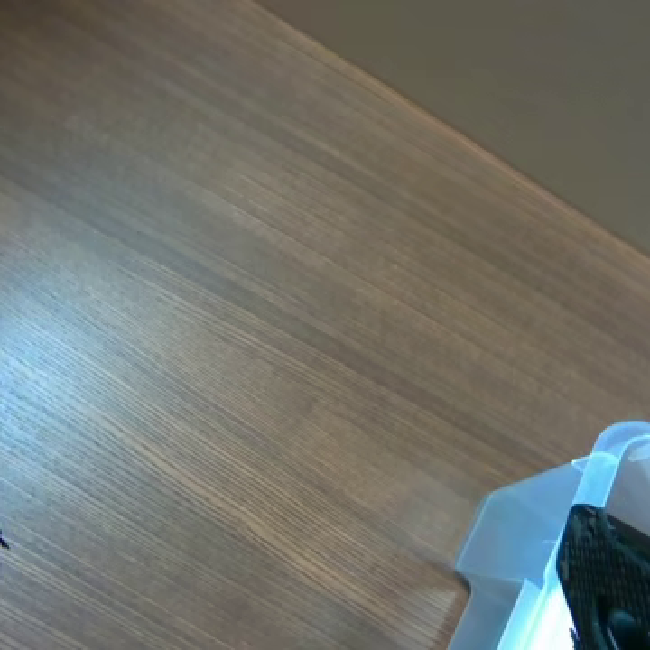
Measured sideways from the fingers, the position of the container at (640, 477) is 18.8 cm right.
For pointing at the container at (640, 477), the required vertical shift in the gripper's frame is down.
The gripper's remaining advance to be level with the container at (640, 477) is 17.1 cm.
